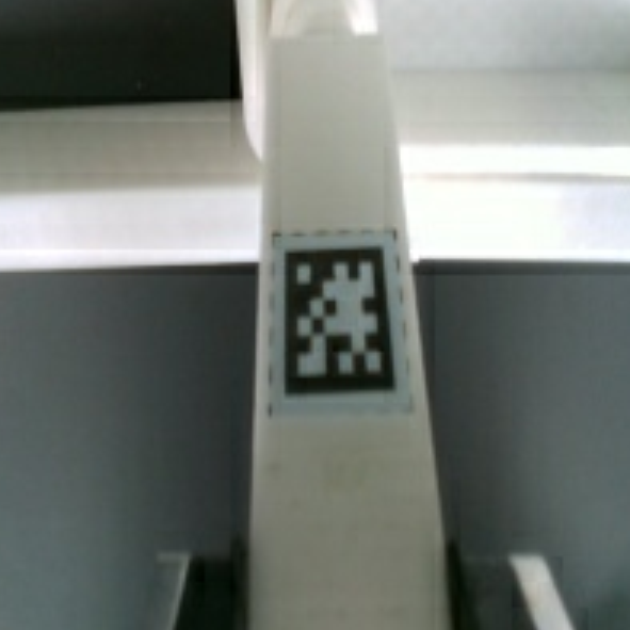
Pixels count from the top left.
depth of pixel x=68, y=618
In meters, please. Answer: 0.381 meters.
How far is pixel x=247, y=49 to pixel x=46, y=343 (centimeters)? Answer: 16.1 centimeters.
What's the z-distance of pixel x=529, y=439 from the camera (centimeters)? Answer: 28.0 centimeters.
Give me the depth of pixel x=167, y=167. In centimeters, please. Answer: 18.0 centimeters.
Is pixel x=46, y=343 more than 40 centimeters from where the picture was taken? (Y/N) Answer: N.
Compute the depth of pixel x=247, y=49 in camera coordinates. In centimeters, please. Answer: 15.6 centimeters.
